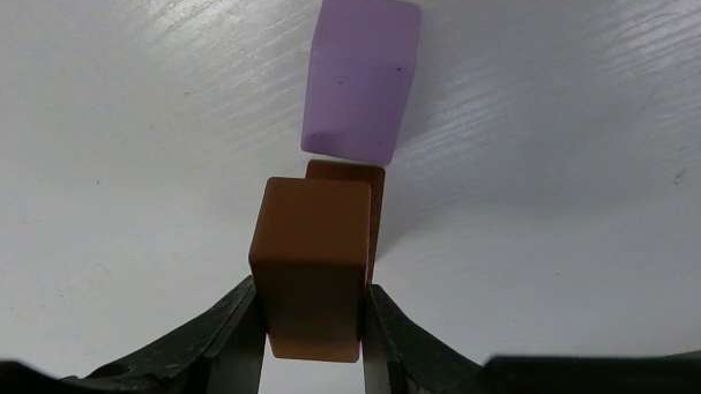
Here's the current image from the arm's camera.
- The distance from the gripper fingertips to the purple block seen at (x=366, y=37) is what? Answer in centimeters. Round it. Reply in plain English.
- The gap between the jaw tips and the purple block seen at (x=366, y=37) is about 8 cm.
